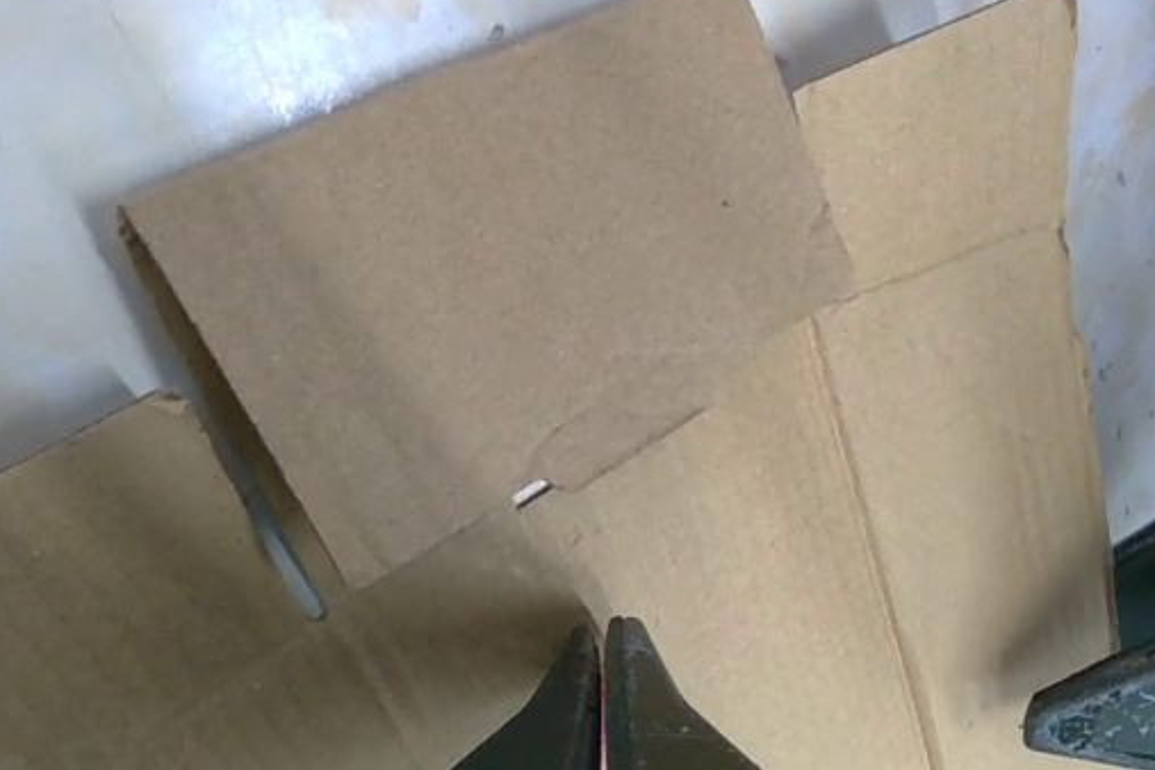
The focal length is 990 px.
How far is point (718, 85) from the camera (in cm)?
13.7
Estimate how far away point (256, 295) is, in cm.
11.0
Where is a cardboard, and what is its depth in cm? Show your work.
Pixel: (488, 269)
Edges: (421, 78), (592, 476)
Size in pixels = sqrt((592 - 421)**2 + (476 - 78)**2) = 433 px
Real size ~ 5.7 cm
Distance = focal length * real size / size in pixels = 990 * 5.7 / 433 = 13.0 cm
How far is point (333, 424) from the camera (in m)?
0.118
